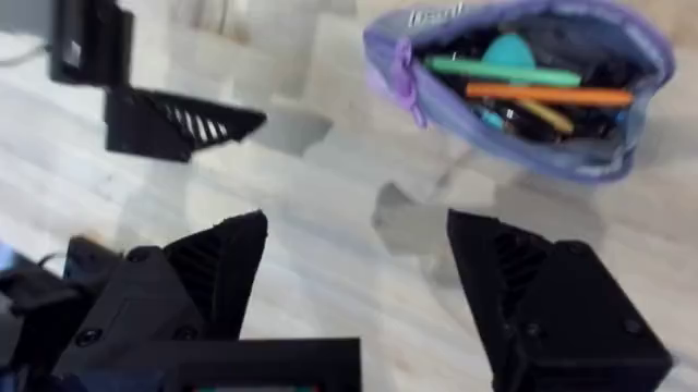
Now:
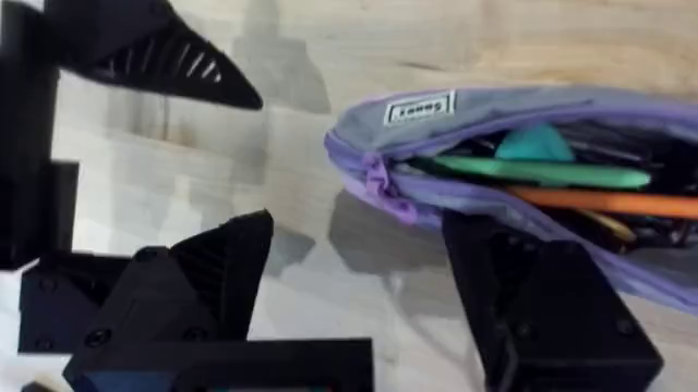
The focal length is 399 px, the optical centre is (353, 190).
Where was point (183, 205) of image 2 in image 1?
[231, 90]
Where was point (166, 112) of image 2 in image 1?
[224, 10]
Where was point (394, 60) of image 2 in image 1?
out of view
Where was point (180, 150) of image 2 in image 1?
[233, 44]
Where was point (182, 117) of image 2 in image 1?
[237, 15]
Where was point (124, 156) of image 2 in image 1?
[184, 46]
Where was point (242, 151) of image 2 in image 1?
[286, 49]
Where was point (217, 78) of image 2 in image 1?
out of view
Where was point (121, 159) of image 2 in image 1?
[181, 49]
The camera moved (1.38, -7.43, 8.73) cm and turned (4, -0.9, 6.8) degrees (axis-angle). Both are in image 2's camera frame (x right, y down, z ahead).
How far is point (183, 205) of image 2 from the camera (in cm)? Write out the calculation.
Match in image 1: (231, 90)
Lens distortion: small
Without the rotation = (231, 90) rotated by (-4, 0.9, -6.8) degrees = (230, 134)
Parallax in y = 134 − 205 = -71 px
Pixels from centre = 134 − 190 = -56 px
Depth = (focal length × move down − pixels from centre × move ahead) ÷ parallax = (399 × (-7.43) − (-56) × 8.73) ÷ (-71) = (-2964.57 − (-488.88)) ÷ (-71) = -2475.69 ÷ (-71) = 34.9 cm
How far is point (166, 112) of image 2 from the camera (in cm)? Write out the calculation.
Match in image 1: (224, 10)
Lens distortion: small
Without the rotation = (224, 10) rotated by (-4, 0.9, -6.8) degrees = (216, 59)
Parallax in y = 59 − 112 = -53 px
Pixels from centre = 59 − 190 = -131 px
Depth = (focal length × move down − pixels from centre × move ahead) ÷ parallax = (399 × (-7.43) − (-131) × 8.73) ÷ (-53) = (-2964.57 − (-1143.63)) ÷ (-53) = -1820.94 ÷ (-53) = 34.4 cm
